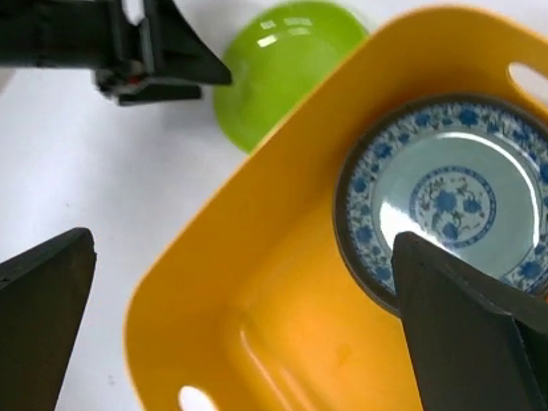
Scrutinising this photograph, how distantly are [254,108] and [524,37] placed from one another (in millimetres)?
245

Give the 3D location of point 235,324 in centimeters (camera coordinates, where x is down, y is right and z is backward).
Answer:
(9.6, -3.1, -42.7)

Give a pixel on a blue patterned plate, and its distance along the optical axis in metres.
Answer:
(462, 198), 0.339 metres

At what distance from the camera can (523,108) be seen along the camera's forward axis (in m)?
0.329

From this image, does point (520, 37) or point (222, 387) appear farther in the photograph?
point (222, 387)

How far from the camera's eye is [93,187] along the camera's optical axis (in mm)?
541

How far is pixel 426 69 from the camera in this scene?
1.147ft

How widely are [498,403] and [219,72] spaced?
0.397m

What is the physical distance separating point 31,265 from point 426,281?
0.286ft

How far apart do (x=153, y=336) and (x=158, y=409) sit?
49 millimetres

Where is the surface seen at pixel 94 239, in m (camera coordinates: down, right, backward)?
(0.034, -0.181, -0.525)

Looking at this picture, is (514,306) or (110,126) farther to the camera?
(110,126)

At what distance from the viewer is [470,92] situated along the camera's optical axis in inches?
13.27

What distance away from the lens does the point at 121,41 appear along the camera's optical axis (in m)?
0.395

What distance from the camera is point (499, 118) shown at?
33.1 centimetres

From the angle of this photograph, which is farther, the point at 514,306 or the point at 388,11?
the point at 388,11

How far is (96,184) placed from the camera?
539mm

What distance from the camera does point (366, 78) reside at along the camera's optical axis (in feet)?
1.092
